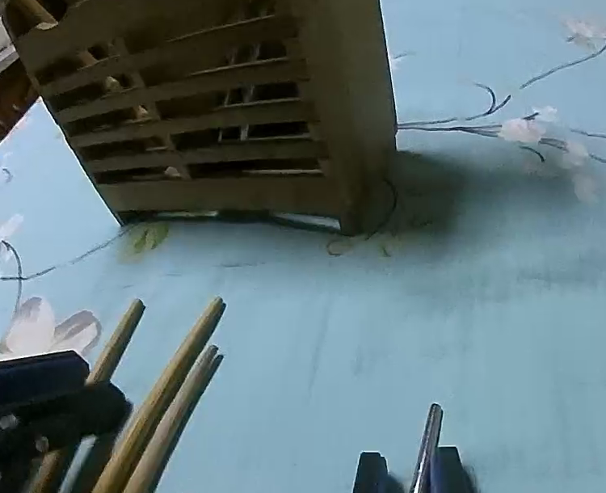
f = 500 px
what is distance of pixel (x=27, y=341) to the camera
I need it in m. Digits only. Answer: 0.215
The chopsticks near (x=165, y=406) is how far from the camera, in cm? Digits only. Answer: 15.9
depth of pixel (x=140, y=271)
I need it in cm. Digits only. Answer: 22.0
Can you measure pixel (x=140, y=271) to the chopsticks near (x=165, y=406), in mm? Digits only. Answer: 79
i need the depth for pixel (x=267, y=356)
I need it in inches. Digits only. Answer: 6.3
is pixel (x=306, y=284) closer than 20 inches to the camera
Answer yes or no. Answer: yes
